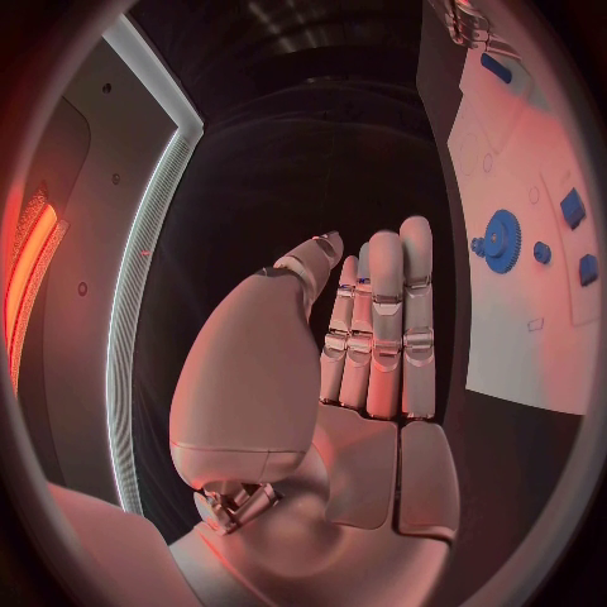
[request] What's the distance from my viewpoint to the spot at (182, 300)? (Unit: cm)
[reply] 76 centimetres
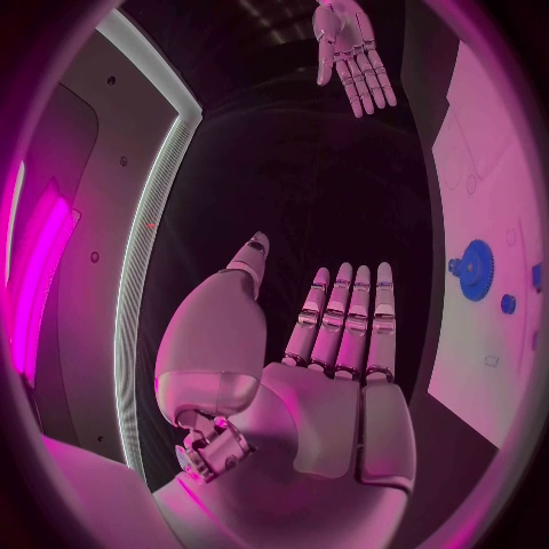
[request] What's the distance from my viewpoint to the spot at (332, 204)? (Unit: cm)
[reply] 53 centimetres
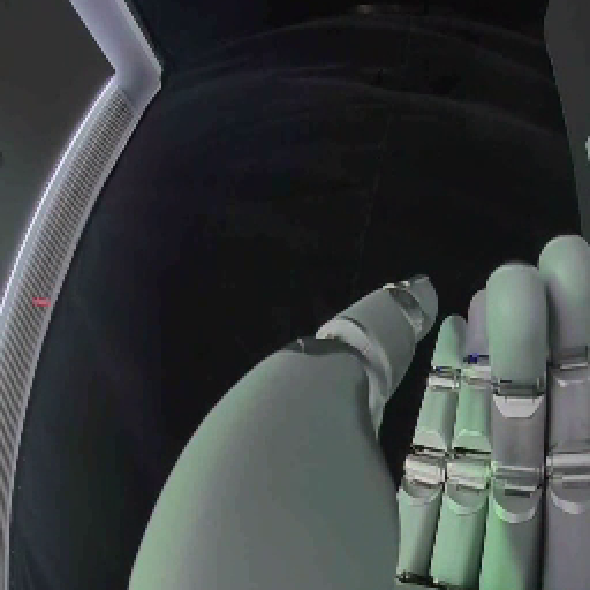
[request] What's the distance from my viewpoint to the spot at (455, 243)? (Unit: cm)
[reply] 57 centimetres
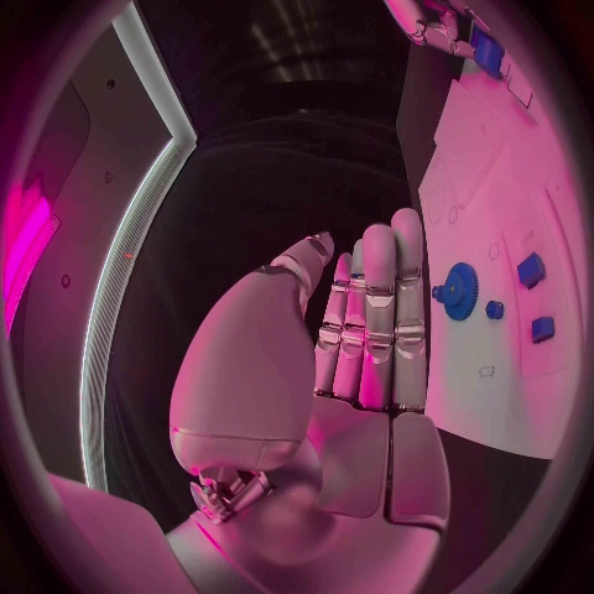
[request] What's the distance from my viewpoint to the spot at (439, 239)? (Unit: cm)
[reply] 22 centimetres
